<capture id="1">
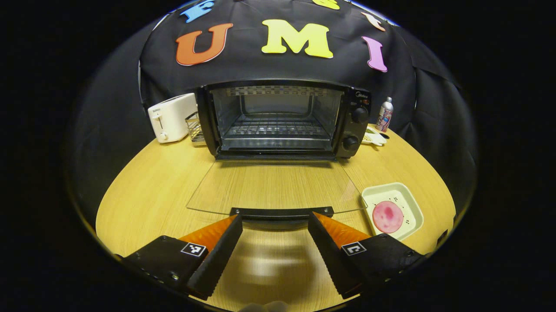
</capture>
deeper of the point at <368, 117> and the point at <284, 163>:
the point at <284, 163>
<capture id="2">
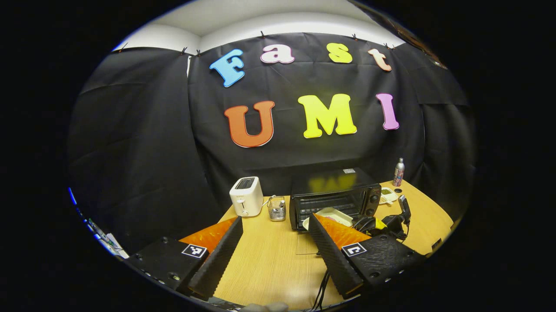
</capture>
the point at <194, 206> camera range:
69.8 cm
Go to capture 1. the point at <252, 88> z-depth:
21.2 cm
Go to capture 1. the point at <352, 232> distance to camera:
9.1 cm
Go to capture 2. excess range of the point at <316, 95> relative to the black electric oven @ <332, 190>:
31.7 cm
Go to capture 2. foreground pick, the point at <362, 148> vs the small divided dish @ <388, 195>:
the small divided dish @ <388, 195>
